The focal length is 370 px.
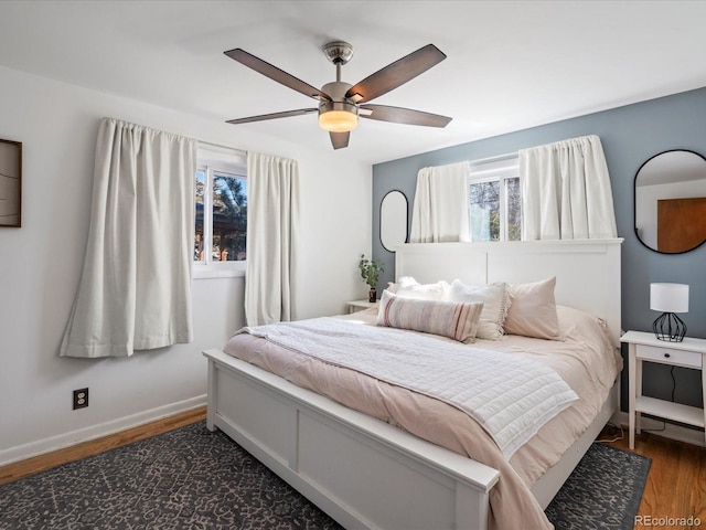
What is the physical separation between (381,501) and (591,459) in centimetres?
162

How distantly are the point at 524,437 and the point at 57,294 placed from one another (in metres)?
2.92

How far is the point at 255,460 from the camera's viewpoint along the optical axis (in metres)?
2.27

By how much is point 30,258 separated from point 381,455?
2524 millimetres

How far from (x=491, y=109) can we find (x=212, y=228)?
2.61 meters

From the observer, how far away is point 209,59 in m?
2.20

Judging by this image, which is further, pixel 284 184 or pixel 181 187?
pixel 284 184

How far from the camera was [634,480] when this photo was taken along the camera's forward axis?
2092 millimetres

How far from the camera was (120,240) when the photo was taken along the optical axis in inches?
105

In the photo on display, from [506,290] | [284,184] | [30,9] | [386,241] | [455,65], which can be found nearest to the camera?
[30,9]

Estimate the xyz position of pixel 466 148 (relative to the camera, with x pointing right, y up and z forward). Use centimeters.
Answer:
(115, 119, 376)

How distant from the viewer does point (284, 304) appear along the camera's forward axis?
365 cm

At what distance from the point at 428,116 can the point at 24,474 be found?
3.20m

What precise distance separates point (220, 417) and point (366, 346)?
1.23 metres

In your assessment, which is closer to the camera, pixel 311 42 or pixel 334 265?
pixel 311 42

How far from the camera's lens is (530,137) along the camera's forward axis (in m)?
3.31

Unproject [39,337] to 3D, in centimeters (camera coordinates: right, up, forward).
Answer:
(-208, -48, 244)

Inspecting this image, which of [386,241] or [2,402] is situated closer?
[2,402]

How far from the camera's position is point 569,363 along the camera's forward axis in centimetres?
207

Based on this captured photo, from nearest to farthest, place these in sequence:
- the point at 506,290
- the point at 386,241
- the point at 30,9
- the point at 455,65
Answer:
the point at 30,9 → the point at 455,65 → the point at 506,290 → the point at 386,241

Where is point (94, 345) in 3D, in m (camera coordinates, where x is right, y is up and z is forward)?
(-1.79, -0.55, 2.55)

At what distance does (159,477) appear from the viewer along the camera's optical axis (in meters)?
2.12

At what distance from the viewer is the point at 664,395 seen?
2.68 meters
